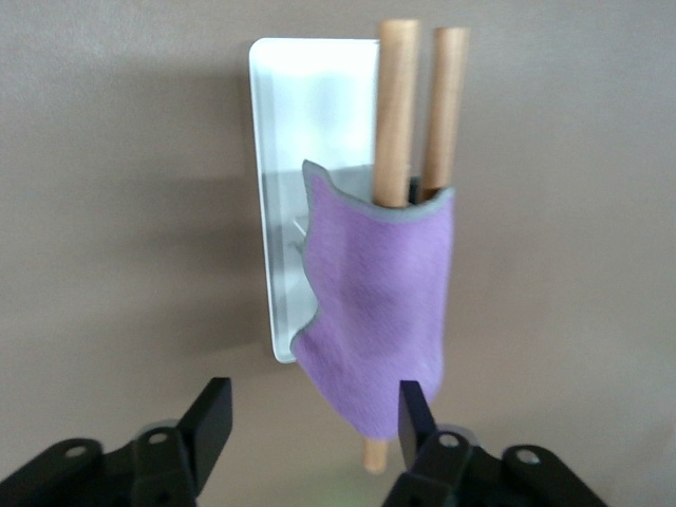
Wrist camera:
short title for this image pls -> Purple cloth over wooden rods and tray
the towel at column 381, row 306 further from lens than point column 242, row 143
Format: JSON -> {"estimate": false}
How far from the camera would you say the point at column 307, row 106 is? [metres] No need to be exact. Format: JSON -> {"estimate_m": 0.27}
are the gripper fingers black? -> Yes, both gripper fingers are black.
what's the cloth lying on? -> The cloth is lying over the wooden rods and part of the white tray.
